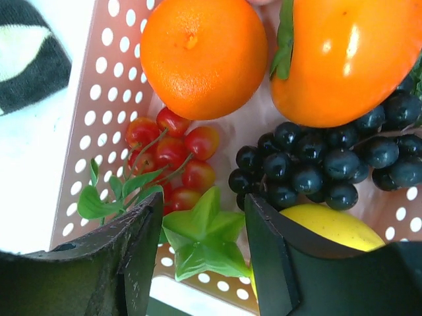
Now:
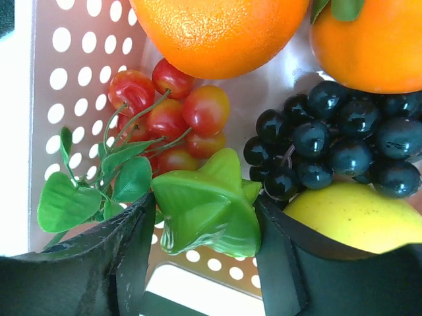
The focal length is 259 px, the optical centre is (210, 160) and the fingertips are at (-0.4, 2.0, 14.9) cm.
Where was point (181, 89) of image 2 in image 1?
[179, 129]
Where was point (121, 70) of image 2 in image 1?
[134, 115]
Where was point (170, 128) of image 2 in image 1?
[173, 157]
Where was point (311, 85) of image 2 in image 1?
[275, 126]
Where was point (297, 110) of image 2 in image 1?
[268, 145]
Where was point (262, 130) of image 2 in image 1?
[240, 162]
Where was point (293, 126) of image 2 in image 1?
[264, 157]
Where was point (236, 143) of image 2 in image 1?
[222, 176]
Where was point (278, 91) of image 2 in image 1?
[252, 132]
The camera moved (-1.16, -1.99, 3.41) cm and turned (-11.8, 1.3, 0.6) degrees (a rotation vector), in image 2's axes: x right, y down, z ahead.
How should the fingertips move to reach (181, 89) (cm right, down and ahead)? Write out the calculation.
In image 1: (179, 129)
Lens distortion: small
Corrected for the turn = (179, 129) rotated by (11.8, -1.3, -0.6) degrees = (171, 73)
Disparity in y = 73 - 89 = -16 px
Pixels from centre = 73 - 160 = -87 px
Depth = (focal length · move down - pixels from centre · move ahead) / disparity = (259 · (-1.99) - (-87) · 3.41) / (-16) = (-515.41 - (-296.67)) / (-16) = -218.74 / (-16) = 13.7 cm
Right of the camera = (x - centre x) · depth / focal length = (181 - 210) · 13.7 / 259 = -1.5 cm
Down from the camera = (y - centre y) · depth / focal length = (89 - 160) · 13.7 / 259 = -3.8 cm
From the fingertips = (right, down, depth) - fingertips = (-1.5, -3.8, 13.7) - (-0.4, 2.0, 14.9) = (-1.1, -5.8, -1.2) cm
Between the fingers? no
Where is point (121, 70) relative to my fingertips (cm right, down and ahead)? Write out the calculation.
In image 1: (134, 115)
Lens distortion: small, but the parallax is too slight for a reliable depth
Depth ≈ 13.6 cm
Right of the camera = (x - centre x) · depth / focal length = (121 - 210) · 13.6 / 259 = -4.7 cm
Down from the camera = (y - centre y) · depth / focal length = (70 - 160) · 13.6 / 259 = -4.7 cm
From the fingertips = (right, down, depth) - fingertips = (-4.7, -4.7, 13.6) - (-0.4, 2.0, 14.9) = (-4.3, -6.7, -1.3) cm
Between the fingers? no
